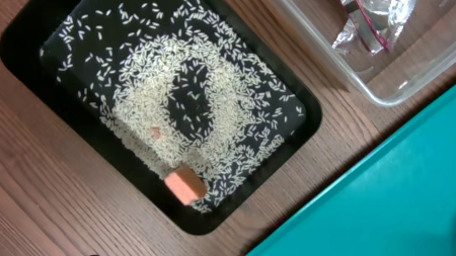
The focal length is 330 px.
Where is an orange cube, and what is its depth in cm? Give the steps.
Location: (185, 183)
Opposite edges: (174, 171), (198, 199)
Size in the image = sqrt((198 - 174)^2 + (199 - 171)^2) = 37 px
Physical size ≈ 3.6 cm
Distance = focal length * physical size / size in the image = 330 * 3.6 / 37 = 32.1 cm
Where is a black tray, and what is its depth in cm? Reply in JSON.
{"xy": [41, 16], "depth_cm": 31.0}
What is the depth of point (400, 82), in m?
0.348
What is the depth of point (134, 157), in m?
0.354
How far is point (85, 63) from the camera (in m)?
0.338
